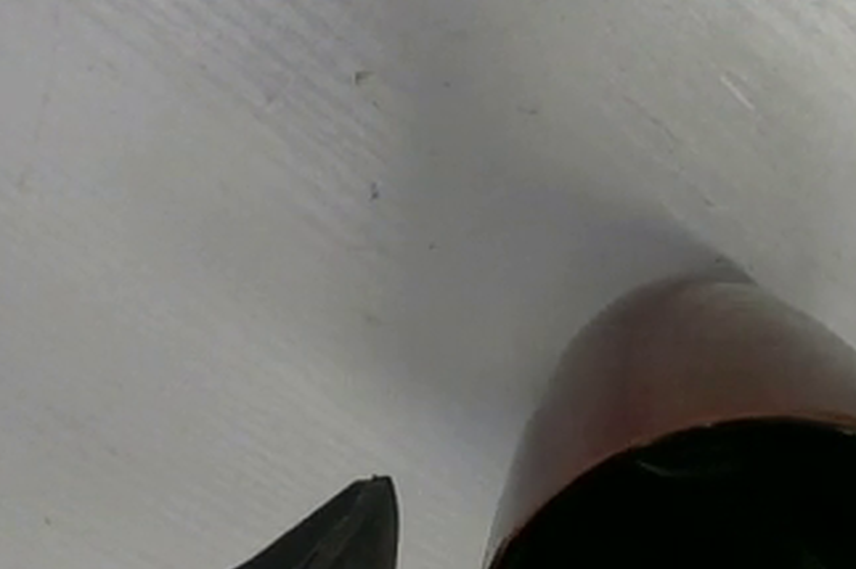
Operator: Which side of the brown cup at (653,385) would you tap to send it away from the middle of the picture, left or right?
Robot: left
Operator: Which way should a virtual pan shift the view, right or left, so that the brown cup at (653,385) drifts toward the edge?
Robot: left
